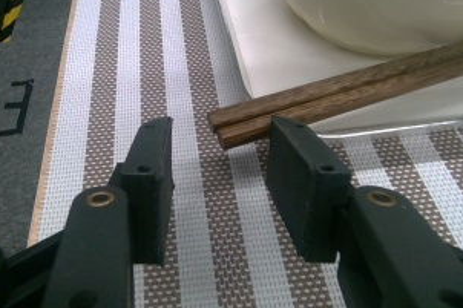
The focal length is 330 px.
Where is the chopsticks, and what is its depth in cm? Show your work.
Location: (354, 88)
Edge pixels: (358, 71), (368, 105)
Span in the image = √((368 - 358)² + (105 - 71)²) = 35 px
True span ≈ 1.1 cm
Depth = focal length × true span / span in the image = 330 × 1.1 / 35 = 10.4 cm
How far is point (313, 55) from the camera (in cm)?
15.4
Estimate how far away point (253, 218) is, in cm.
11.6
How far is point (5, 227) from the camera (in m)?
0.743
